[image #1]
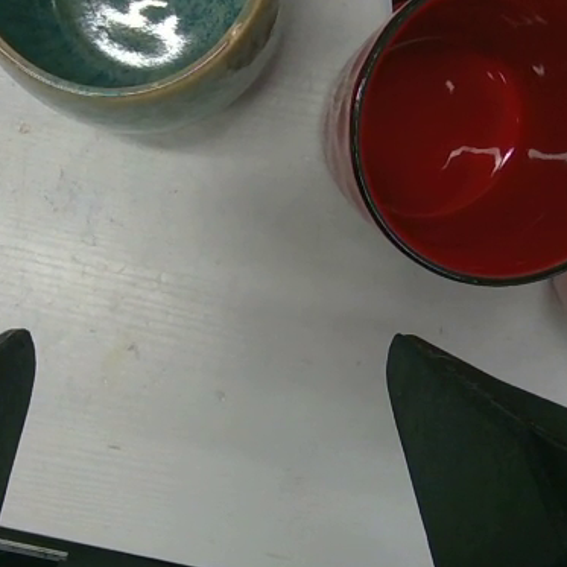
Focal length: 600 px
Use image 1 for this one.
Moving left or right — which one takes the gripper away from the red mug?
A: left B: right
A
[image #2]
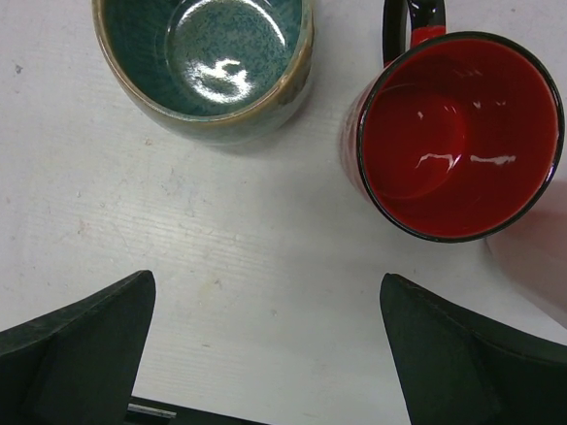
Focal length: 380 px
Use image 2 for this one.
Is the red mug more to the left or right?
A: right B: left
A
